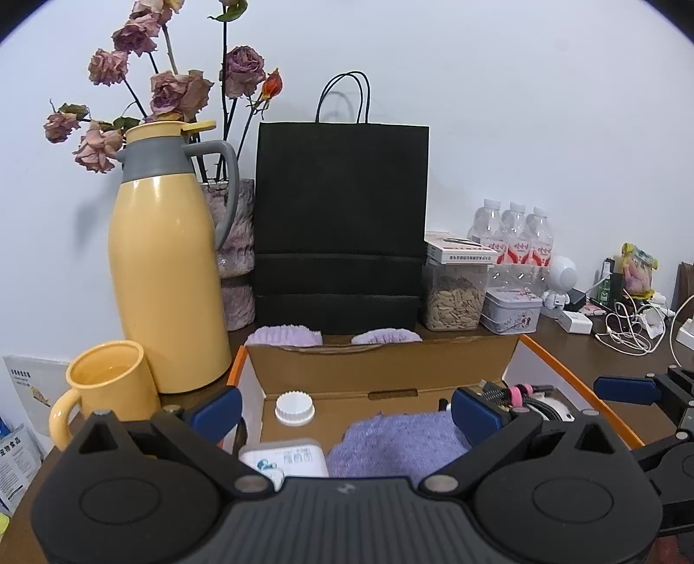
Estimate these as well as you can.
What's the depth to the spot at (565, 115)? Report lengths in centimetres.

49.0 centimetres

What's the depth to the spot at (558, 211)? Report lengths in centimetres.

57.7 centimetres

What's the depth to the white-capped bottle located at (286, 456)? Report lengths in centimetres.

20.5 centimetres

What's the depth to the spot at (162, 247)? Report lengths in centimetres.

28.7 centimetres

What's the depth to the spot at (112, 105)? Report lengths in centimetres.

41.2 centimetres

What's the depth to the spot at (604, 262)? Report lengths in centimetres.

62.7 centimetres

